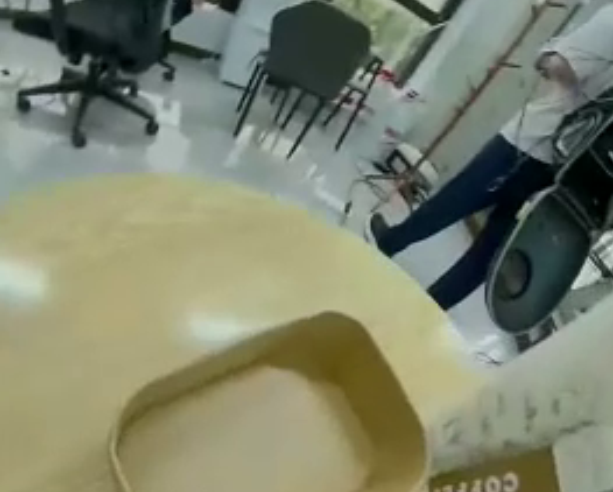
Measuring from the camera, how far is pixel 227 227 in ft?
0.907

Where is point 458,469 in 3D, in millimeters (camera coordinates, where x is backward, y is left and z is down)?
(-202, -105, 129)

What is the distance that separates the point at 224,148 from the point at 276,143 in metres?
0.424

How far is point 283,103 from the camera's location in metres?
2.449

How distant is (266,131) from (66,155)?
1.273 metres

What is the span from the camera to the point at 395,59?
3214 mm

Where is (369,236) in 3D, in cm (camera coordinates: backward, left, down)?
(-199.4, -33.1, -5.1)

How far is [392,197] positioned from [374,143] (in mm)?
500

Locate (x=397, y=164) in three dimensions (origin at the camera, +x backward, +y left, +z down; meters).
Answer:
(-2.845, -0.686, -0.607)

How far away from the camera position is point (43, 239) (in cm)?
17.8

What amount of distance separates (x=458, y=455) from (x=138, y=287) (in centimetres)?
22.7

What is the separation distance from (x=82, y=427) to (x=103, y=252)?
0.371 feet

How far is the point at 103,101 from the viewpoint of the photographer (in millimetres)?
1614

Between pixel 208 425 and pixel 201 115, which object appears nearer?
pixel 208 425

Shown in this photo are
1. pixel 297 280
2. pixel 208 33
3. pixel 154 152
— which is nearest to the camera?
pixel 297 280

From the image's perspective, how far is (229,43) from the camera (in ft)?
7.596

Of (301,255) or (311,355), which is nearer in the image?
(311,355)

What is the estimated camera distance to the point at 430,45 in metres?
3.057

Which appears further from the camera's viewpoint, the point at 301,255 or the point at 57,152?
the point at 57,152

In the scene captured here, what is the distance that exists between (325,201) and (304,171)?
0.242 meters

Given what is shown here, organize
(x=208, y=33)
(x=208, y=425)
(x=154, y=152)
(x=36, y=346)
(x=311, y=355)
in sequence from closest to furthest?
(x=36, y=346), (x=208, y=425), (x=311, y=355), (x=154, y=152), (x=208, y=33)

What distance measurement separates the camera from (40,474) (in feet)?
0.333

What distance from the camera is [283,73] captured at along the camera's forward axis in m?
1.714
